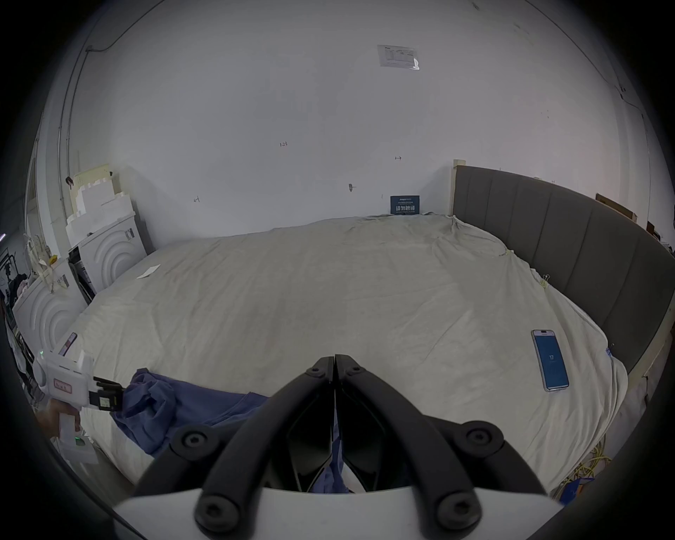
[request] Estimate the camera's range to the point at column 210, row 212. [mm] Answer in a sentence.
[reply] Looking through the camera, the point at column 210, row 212 is about 1074 millimetres away.
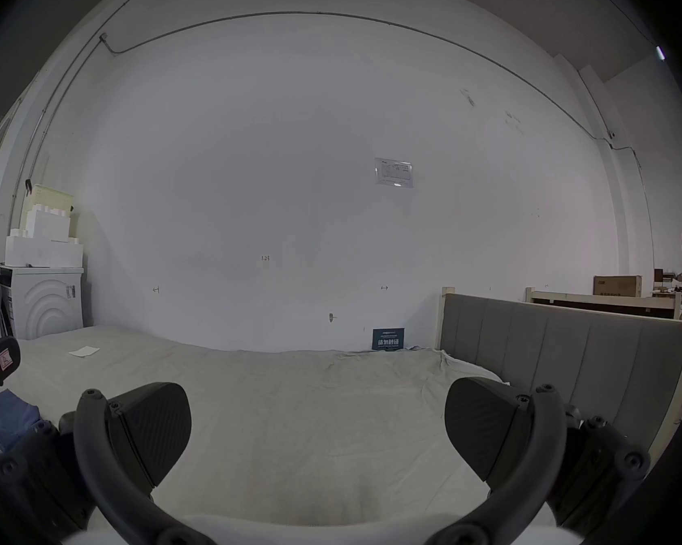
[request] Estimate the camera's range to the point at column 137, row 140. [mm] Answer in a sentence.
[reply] Looking through the camera, the point at column 137, row 140 is about 954 millimetres away.
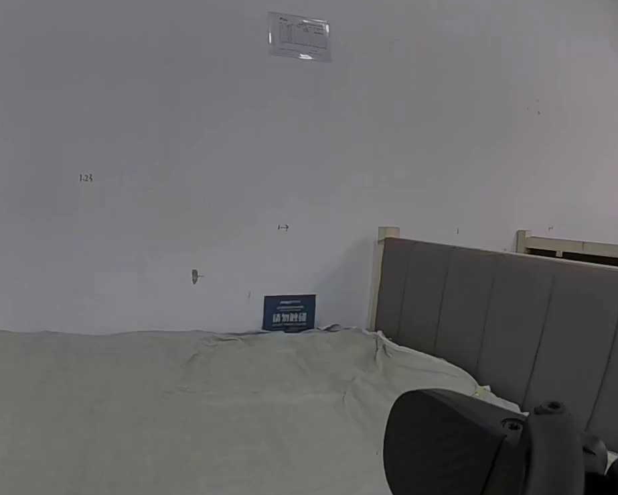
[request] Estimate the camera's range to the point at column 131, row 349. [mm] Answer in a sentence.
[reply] Looking through the camera, the point at column 131, row 349 is about 880 millimetres away.
